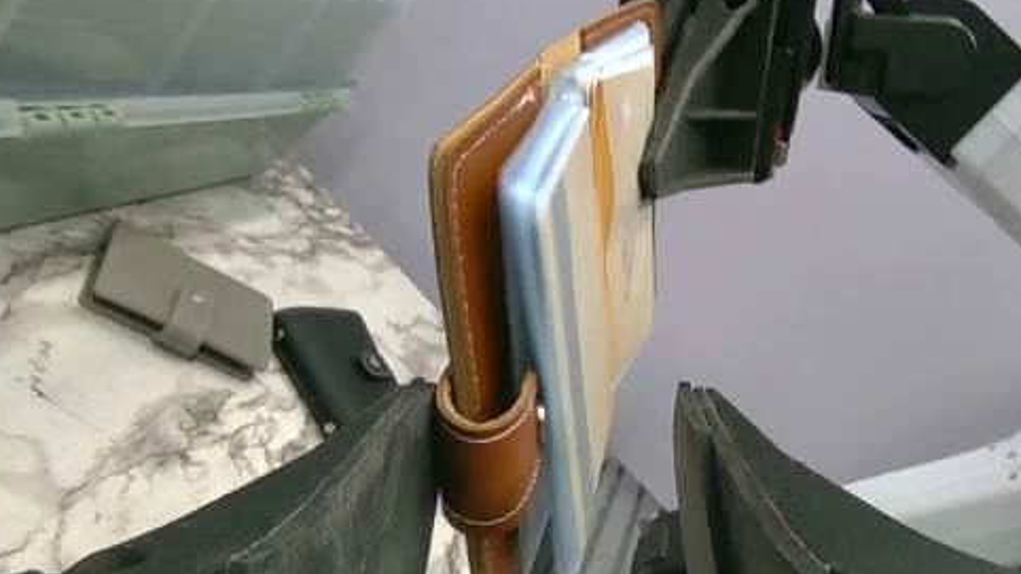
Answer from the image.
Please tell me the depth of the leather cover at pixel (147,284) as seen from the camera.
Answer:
46.5 cm.
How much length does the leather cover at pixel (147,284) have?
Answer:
10.5 cm.
